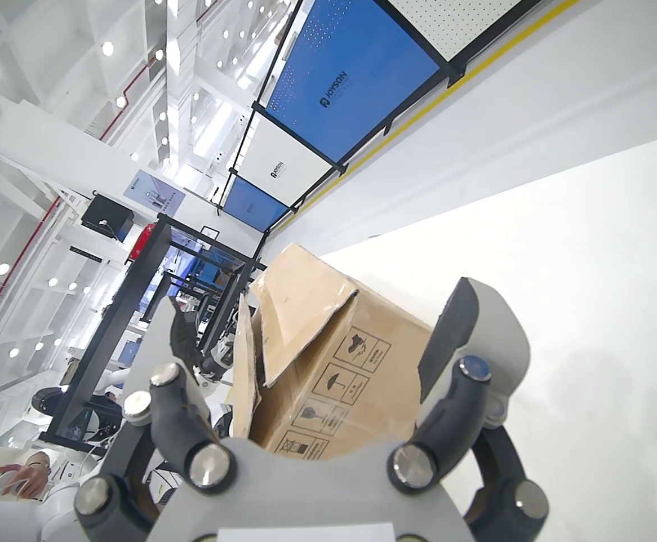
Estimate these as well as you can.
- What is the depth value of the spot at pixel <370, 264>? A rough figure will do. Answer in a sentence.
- It's 55 centimetres away.
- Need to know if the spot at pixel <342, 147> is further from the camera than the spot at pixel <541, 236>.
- yep
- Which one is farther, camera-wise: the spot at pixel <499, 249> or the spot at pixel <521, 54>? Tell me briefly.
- Looks like the spot at pixel <521, 54>.
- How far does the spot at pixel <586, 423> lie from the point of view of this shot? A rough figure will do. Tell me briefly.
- 19 centimetres or so.
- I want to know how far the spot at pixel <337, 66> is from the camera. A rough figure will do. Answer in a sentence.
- Its depth is about 218 centimetres.
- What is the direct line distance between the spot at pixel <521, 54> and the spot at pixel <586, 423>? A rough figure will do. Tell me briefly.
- Roughly 196 centimetres in a straight line.
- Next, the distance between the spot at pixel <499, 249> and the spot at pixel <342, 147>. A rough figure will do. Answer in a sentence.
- I'd say 303 centimetres.
